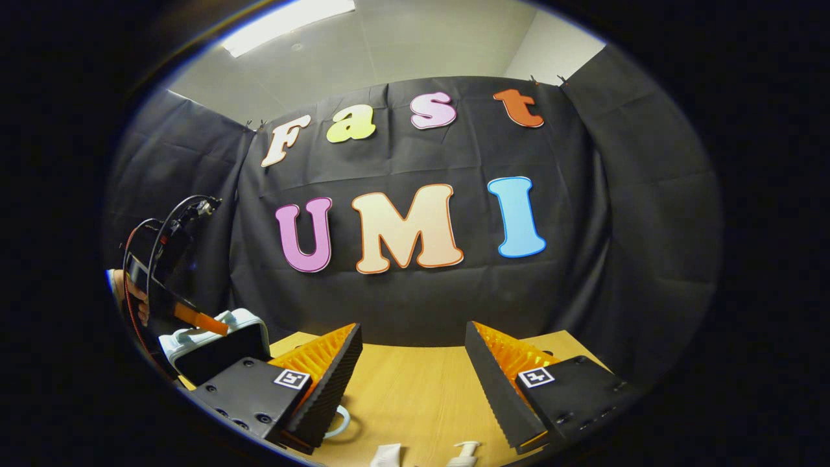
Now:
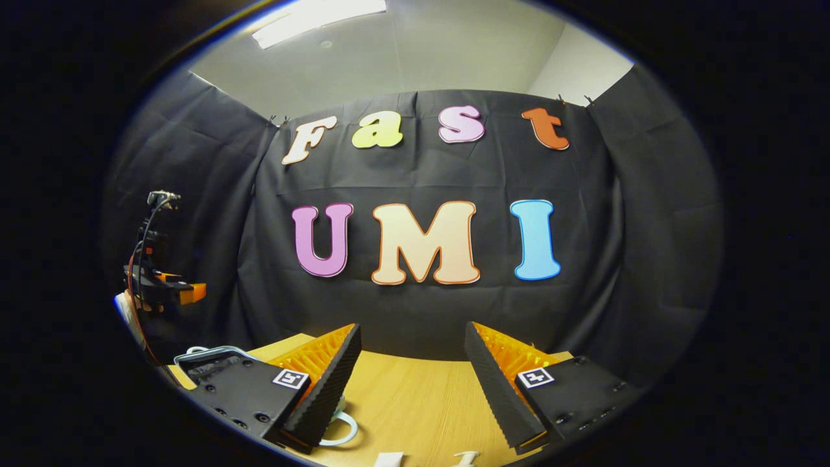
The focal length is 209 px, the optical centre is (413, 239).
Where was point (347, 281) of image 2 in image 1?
[333, 274]
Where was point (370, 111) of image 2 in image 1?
[343, 106]
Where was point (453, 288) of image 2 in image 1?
[438, 271]
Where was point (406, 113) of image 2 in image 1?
[378, 105]
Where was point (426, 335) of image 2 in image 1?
[418, 321]
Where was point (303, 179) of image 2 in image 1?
[282, 179]
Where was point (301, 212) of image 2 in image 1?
[284, 211]
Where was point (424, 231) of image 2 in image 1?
[403, 217]
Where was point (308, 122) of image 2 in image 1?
[283, 124]
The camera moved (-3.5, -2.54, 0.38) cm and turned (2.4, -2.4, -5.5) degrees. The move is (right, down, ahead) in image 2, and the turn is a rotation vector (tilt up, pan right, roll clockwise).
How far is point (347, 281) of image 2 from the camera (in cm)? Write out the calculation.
Match in image 1: (333, 274)
Lens distortion: small
Corrected for the turn = (333, 274) rotated by (-2.4, 2.4, 5.5) degrees = (339, 275)
Parallax in x = 339 − 347 = -8 px, too small to triangulate
Depth by eye ≈ 75.2 cm
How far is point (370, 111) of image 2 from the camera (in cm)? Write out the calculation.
Match in image 1: (343, 106)
Lens distortion: too large to triangulate
Depth by eye ≈ 87.0 cm
